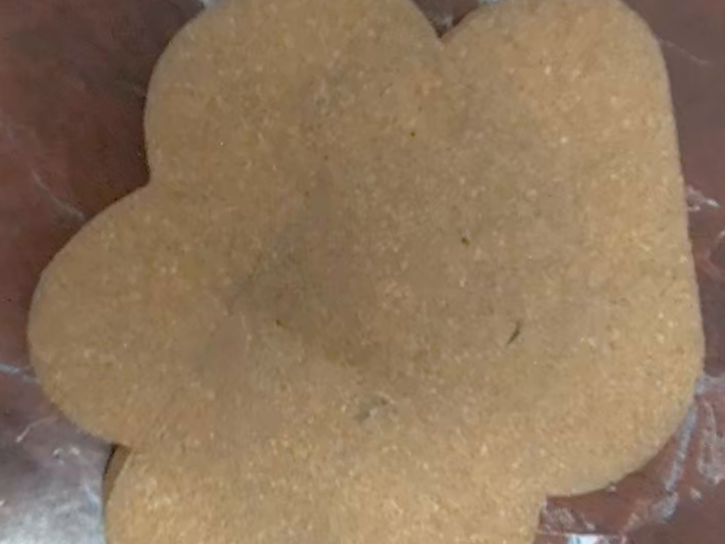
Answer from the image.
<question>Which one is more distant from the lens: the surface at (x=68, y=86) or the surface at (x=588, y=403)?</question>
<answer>the surface at (x=588, y=403)</answer>
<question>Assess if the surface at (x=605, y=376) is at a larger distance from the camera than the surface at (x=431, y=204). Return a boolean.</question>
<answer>true</answer>
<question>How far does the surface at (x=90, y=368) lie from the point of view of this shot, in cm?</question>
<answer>10.6 centimetres</answer>
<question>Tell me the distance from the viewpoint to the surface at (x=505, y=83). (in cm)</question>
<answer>12.3 centimetres</answer>
